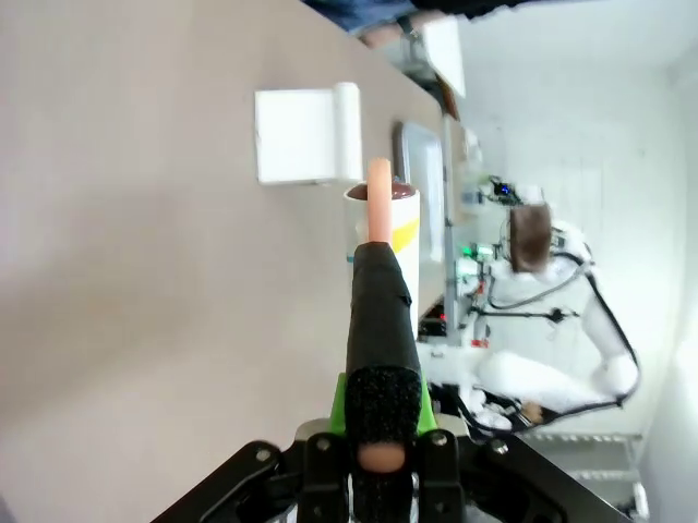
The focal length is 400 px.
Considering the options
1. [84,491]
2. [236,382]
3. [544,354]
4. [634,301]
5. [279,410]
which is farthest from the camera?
[544,354]

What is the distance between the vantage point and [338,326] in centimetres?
59.4

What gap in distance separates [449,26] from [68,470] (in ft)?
5.618

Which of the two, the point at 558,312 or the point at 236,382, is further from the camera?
the point at 558,312

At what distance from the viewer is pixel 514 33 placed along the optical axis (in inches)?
112.63

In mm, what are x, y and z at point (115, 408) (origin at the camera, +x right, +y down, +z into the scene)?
(-185, 111, 263)

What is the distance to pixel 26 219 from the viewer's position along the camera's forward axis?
0.653ft

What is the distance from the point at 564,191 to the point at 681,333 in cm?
169.1

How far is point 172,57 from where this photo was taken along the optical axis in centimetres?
29.5

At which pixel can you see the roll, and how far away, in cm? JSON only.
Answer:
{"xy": [384, 229], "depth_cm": 18.5}

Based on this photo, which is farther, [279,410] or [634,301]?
[634,301]

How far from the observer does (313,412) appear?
0.535 metres

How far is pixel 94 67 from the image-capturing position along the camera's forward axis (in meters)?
0.228

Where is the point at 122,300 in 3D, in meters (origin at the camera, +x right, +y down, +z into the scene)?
(-0.176, 0.025, 0.274)

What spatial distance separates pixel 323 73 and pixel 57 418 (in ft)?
1.733

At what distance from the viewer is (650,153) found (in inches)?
104.37

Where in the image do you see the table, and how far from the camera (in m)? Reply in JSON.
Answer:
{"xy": [132, 274], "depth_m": 0.283}

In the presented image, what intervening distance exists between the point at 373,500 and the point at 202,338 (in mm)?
299

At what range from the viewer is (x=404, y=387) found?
0.095m
